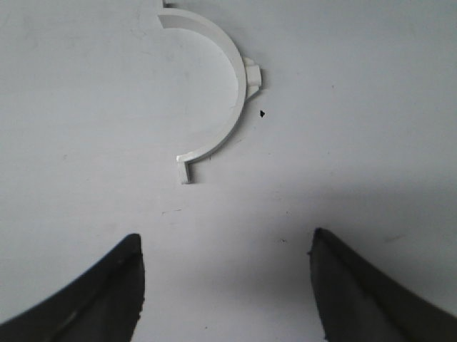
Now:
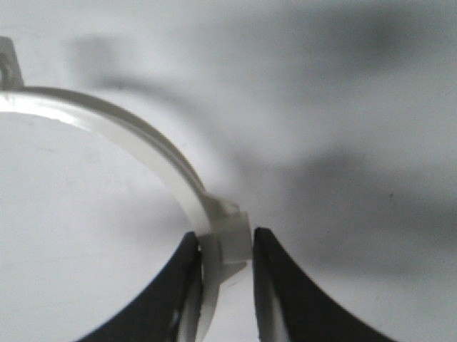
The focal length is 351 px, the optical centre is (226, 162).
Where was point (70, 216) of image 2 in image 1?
[147, 90]
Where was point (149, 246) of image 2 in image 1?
[190, 111]
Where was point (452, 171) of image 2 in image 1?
[363, 75]
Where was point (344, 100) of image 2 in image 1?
[302, 34]
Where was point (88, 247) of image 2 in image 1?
[153, 110]
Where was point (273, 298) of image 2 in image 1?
on the gripper
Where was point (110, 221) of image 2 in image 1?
[169, 94]
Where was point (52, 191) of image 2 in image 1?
[140, 74]
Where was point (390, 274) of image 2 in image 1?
[334, 137]
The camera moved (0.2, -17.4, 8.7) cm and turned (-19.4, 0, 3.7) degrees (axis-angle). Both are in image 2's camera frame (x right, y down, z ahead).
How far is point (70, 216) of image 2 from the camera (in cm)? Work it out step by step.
Same point in image 1: (147, 90)
Lens distortion: small
With the camera's turn undone = (147, 90) rotated by (19.4, 0, -3.7) degrees = (127, -42)
Disparity in y = -42 - 216 = -258 px
Pixels from centre = -42 - 162 = -204 px
Depth = (focal length * move down - pixels from centre * move ahead) / disparity = (351 * (-17.4) - (-204) * 8.7) / (-258) = (-6107.4 - (-1774.8)) / (-258) = -4332.6 / (-258) = 16.8 cm
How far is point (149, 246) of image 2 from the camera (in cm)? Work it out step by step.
Same point in image 1: (190, 111)
Lens distortion: small
With the camera's turn undone = (190, 111) rotated by (19.4, 0, -3.7) degrees = (178, -19)
Disparity in y = -19 - 246 = -265 px
Pixels from centre = -19 - 162 = -181 px
Depth = (focal length * move down - pixels from centre * move ahead) / disparity = (351 * (-17.4) - (-181) * 8.7) / (-265) = (-6107.4 - (-1574.7)) / (-265) = -4532.7 / (-265) = 17.1 cm
